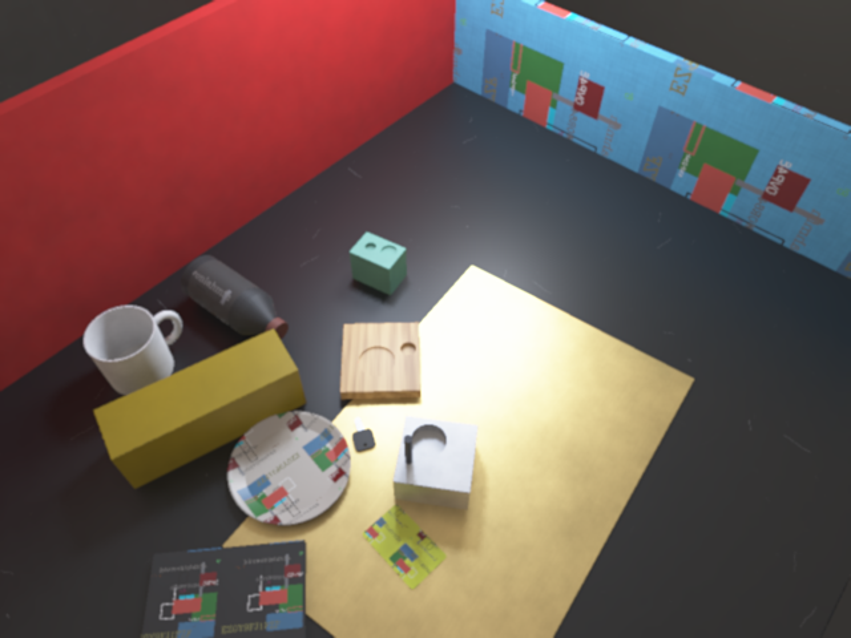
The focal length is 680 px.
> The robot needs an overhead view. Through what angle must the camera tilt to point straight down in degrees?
38°
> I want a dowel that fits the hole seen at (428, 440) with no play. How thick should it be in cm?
4.3 cm
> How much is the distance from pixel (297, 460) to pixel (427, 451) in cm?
16.3 cm
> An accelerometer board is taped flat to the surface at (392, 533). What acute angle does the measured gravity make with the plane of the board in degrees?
90°
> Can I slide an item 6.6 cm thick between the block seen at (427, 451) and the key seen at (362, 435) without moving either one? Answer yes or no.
no
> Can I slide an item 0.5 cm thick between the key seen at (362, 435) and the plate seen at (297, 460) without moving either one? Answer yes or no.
yes
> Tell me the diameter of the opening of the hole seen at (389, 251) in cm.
2.3 cm
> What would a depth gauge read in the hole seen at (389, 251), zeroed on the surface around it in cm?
0.4 cm
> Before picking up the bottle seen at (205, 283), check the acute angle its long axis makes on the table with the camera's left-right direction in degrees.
38°
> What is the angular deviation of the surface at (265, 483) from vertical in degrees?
90°
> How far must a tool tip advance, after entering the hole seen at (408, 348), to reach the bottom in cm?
0.7 cm
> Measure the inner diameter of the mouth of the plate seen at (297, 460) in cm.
14.3 cm
